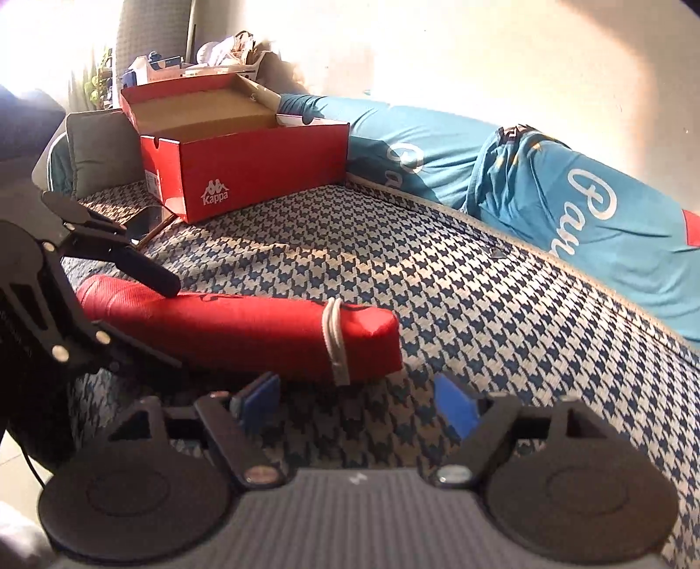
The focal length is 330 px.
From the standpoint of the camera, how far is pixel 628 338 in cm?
25.6

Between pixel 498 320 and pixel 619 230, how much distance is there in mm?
217

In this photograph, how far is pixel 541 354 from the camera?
0.797ft

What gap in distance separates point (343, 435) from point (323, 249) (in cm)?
22.7

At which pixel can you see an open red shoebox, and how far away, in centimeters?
(245, 153), 41.1 centimeters

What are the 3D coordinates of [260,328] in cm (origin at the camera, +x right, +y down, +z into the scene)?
(-5.5, 1.5, 17.8)

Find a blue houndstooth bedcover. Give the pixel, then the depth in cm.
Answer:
(438, 280), 32.4 cm

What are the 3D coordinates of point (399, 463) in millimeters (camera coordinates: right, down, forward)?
(23, 90, 166)

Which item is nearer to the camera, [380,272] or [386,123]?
[380,272]

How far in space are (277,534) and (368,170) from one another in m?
0.577

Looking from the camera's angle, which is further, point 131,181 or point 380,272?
point 131,181

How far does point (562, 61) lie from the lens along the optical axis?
1.137 ft

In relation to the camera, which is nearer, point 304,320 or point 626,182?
point 304,320

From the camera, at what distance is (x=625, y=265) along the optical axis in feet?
0.954

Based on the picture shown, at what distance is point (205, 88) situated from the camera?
595 millimetres

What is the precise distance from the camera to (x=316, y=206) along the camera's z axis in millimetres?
461

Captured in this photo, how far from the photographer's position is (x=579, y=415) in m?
0.071

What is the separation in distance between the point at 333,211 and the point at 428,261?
0.563 ft

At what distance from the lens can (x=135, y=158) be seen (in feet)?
1.557
